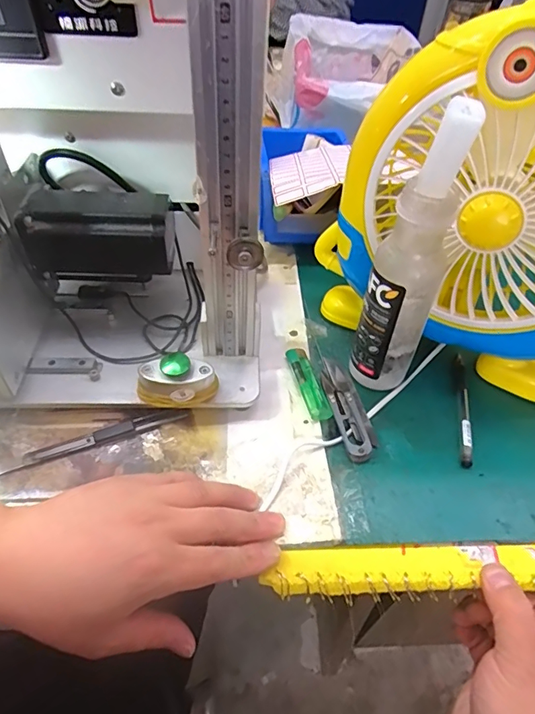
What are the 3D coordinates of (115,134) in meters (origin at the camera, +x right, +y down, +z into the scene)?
(-0.123, -0.180, 0.376)

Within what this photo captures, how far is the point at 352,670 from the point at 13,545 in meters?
0.86

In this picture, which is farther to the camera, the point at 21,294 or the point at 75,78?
the point at 21,294

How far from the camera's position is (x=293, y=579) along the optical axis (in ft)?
0.98

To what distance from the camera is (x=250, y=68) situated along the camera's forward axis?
0.815 feet

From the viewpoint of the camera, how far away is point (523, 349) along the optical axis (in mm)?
396

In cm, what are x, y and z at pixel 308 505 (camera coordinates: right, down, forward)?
(2.9, 10.6, 33.1)

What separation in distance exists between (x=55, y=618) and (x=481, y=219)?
36.5 cm

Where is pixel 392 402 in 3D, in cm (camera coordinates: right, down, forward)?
(11.1, 4.0, 41.4)

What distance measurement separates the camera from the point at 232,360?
41.1 centimetres

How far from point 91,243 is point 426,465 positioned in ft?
1.06

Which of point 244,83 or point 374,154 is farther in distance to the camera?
point 374,154

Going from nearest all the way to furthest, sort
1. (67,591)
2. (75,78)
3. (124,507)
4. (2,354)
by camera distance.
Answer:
(67,591), (124,507), (75,78), (2,354)

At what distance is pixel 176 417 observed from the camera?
0.39 meters

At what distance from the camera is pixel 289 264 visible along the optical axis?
0.54m

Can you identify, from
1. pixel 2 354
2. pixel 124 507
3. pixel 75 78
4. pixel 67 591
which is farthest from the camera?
pixel 2 354

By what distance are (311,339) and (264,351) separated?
5.2 centimetres

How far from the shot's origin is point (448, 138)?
10.61 inches

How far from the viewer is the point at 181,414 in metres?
0.39

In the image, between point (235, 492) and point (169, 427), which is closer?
point (235, 492)

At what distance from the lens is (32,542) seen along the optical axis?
25.4cm

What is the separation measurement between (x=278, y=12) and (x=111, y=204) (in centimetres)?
97.0

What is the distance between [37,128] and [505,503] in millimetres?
462
